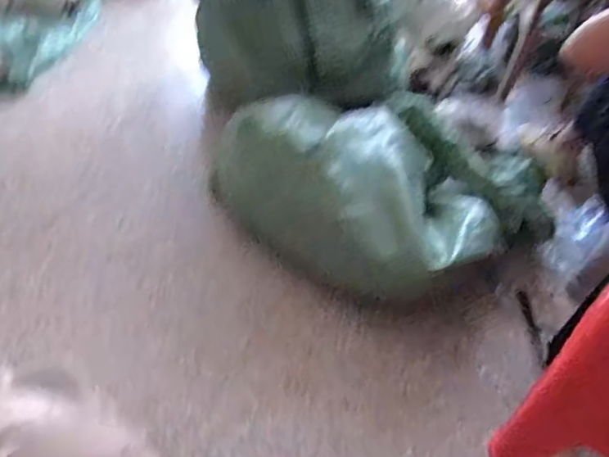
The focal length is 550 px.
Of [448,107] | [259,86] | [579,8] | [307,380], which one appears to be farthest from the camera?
[579,8]

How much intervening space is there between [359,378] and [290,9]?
834 millimetres

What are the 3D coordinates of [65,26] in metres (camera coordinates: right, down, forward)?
(-0.821, -0.692, 1.885)

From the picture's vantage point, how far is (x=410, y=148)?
50.15 inches

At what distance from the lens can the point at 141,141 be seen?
151.3cm

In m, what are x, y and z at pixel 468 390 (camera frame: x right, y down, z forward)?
(0.314, 0.310, 1.054)

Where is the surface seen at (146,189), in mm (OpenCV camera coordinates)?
(-398, -98, 1381)

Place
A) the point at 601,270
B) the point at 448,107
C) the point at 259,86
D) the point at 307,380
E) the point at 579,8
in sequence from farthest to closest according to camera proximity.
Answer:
the point at 579,8 > the point at 448,107 > the point at 259,86 > the point at 601,270 > the point at 307,380

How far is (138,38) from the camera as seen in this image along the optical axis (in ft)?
6.107

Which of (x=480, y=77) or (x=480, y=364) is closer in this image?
(x=480, y=364)

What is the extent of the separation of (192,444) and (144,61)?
4.193 ft

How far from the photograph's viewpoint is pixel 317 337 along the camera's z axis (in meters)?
1.091

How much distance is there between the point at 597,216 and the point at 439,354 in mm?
550

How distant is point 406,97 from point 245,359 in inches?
30.79

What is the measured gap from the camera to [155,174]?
1.421 meters

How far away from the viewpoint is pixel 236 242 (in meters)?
1.275

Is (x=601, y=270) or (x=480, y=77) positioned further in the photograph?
(x=480, y=77)

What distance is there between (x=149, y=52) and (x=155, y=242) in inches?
33.56

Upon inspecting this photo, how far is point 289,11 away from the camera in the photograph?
4.178ft

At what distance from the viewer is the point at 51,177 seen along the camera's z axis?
1396 millimetres

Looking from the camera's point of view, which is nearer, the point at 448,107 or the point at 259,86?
the point at 259,86

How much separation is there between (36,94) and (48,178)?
408mm

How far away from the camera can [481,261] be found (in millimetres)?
1169
